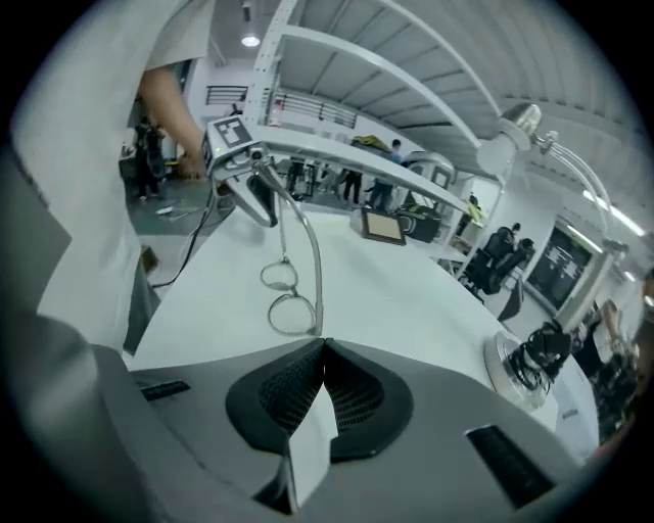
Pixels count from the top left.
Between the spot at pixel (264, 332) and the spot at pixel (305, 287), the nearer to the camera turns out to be the spot at pixel (264, 332).
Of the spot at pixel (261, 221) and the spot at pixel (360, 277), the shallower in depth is the spot at pixel (261, 221).
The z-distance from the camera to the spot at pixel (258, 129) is 38.2 cm.
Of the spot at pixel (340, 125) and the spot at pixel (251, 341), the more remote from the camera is the spot at pixel (340, 125).
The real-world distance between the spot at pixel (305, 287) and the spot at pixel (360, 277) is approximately 10.6 cm.
